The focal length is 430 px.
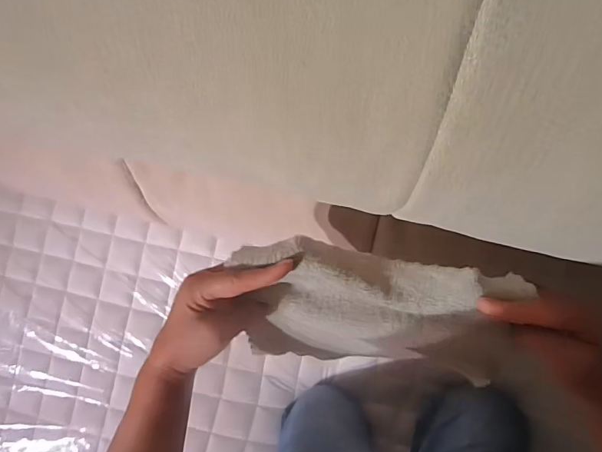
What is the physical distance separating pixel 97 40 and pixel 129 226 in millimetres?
537

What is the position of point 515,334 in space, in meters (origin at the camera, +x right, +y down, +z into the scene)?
(0.176, 0.089, 0.352)

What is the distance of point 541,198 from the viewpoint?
0.788ft

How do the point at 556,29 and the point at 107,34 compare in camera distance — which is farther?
the point at 107,34

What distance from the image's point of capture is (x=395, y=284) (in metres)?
0.361

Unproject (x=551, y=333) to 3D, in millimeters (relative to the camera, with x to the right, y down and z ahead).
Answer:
(193, 83, 330)

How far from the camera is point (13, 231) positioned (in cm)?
91.8

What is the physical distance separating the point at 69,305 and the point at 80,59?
2.068ft

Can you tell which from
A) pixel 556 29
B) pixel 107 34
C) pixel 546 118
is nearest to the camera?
pixel 556 29

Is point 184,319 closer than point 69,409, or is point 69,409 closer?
point 184,319

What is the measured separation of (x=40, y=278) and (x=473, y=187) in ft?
2.996

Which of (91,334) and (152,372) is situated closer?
(152,372)

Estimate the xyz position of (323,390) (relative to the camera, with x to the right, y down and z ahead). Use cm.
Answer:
(4.3, 31.3, 81.3)

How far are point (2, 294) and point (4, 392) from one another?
202 mm

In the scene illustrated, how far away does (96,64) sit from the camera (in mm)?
410

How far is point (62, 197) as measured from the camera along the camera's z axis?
0.890 m

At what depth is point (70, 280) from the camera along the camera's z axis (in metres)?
0.879

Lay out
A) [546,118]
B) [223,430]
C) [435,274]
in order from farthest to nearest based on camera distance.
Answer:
1. [223,430]
2. [435,274]
3. [546,118]

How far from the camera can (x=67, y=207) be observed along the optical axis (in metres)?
0.903

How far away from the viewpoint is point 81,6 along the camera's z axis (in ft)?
1.226

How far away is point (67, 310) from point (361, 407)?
2.022 ft

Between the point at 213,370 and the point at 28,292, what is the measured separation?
1.362ft

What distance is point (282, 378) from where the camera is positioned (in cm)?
84.8
